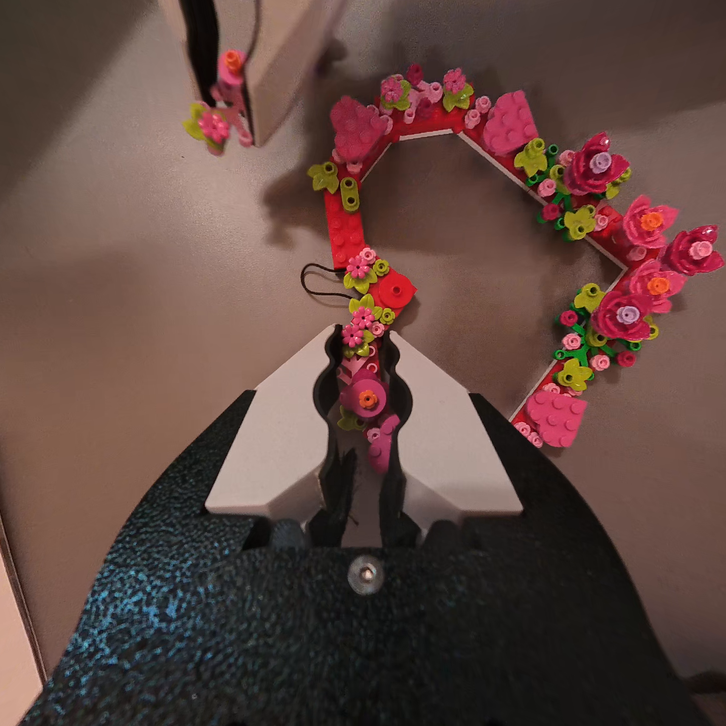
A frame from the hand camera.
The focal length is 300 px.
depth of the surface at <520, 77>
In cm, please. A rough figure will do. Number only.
16

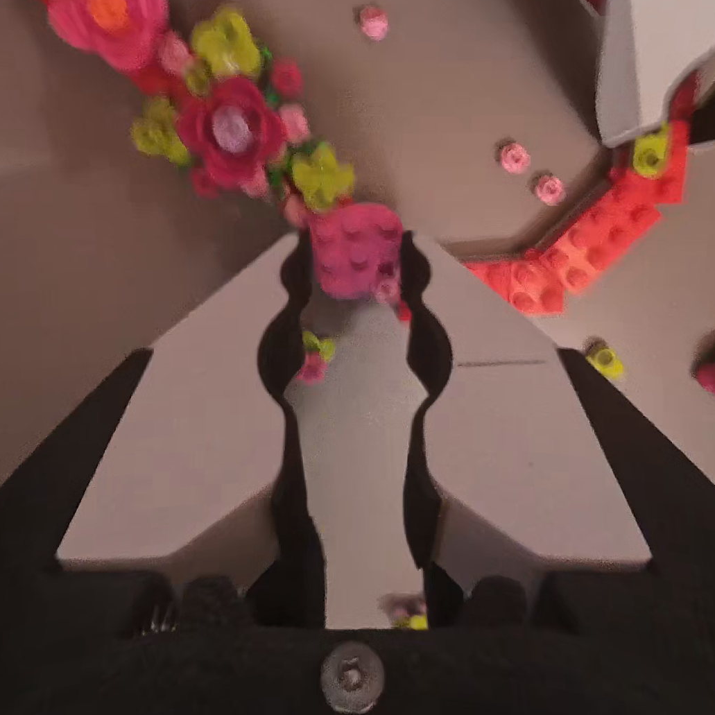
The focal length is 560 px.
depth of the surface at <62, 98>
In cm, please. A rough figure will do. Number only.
14

